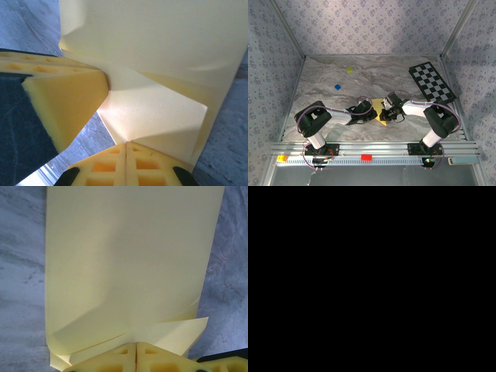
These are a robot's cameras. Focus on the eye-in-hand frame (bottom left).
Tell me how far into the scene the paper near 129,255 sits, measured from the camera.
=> 8 cm.
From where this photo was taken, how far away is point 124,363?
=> 7 cm.
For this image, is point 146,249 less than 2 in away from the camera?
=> No.
